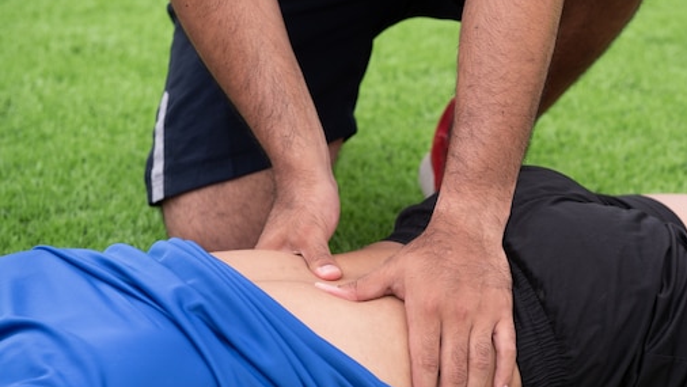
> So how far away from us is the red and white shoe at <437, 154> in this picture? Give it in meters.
around 1.59 m
